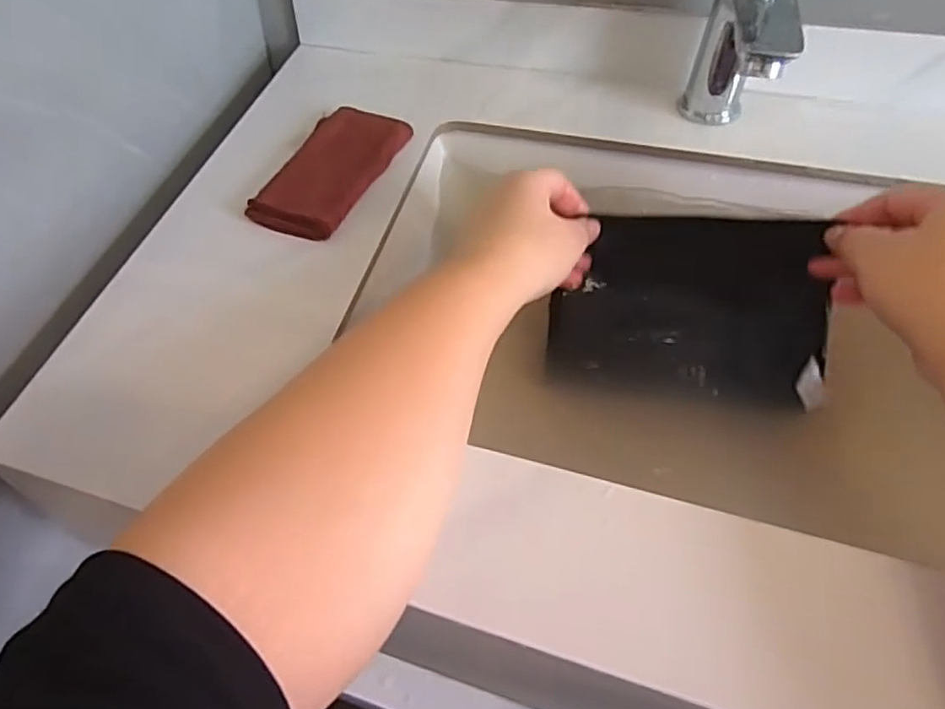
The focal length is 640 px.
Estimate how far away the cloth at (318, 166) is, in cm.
51.9
